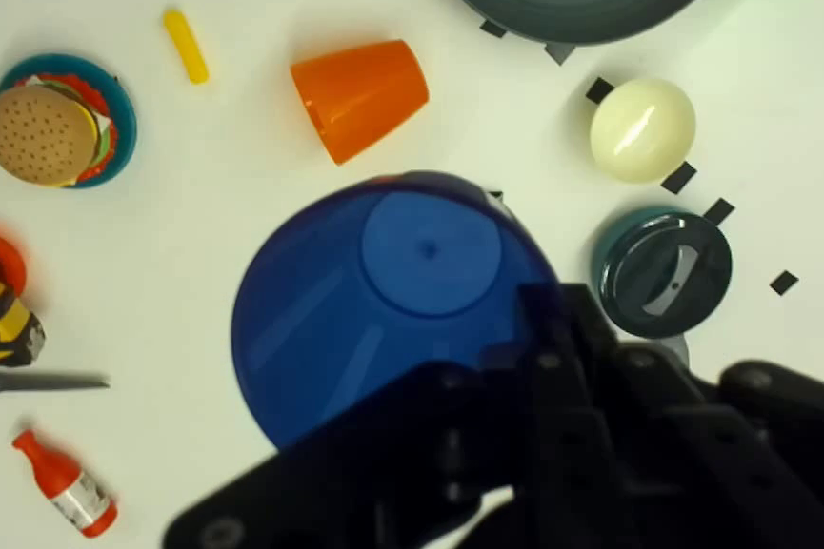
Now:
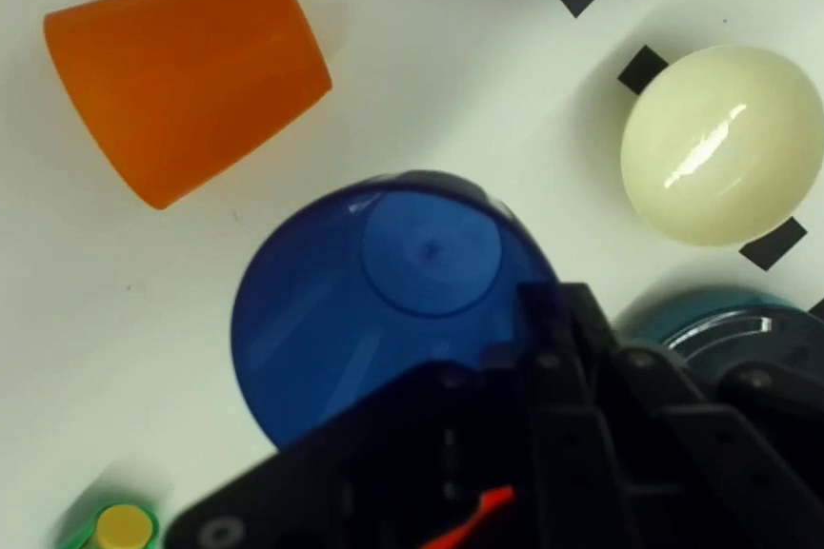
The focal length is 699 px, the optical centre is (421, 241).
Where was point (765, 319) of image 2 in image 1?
[680, 220]
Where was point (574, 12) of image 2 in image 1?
[559, 63]
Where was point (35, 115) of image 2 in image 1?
[269, 143]
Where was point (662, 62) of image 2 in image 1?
[609, 85]
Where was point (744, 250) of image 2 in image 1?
[663, 184]
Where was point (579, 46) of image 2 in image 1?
[563, 79]
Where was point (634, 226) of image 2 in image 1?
[600, 176]
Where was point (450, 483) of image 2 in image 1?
on the gripper
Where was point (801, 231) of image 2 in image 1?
[693, 170]
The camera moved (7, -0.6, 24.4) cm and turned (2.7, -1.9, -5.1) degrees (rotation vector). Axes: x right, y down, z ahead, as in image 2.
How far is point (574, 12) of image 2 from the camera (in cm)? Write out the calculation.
Same point in image 1: (559, 63)
Lens distortion: small
Without the rotation = (559, 63) rotated by (-2.7, 1.9, 5.1) degrees = (595, 110)
Shift in y = 110 - 12 = 98 px
Pixels from centre = 110 - 241 = -131 px
Depth = (focal length * move down - pixels from centre * move ahead) / shift = (699 * (-0.6) - (-131) * 24.4) / 98 = (-419.4 - (-3196.4)) / 98 = 2777 / 98 = 28.3 cm
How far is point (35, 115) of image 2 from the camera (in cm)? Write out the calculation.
Same point in image 1: (269, 143)
Lens distortion: small
Without the rotation = (269, 143) rotated by (-2.7, 1.9, 5.1) degrees = (302, 165)
Shift in x = 302 - 35 = 267 px
Pixels from centre = 302 - 421 = -119 px
Depth = (focal length * move right - pixels from centre * move ahead) / shift = (699 * 7 - (-119) * 24.4) / 267 = (4893 - (-2903.6)) / 267 = 7796.6 / 267 = 29.2 cm
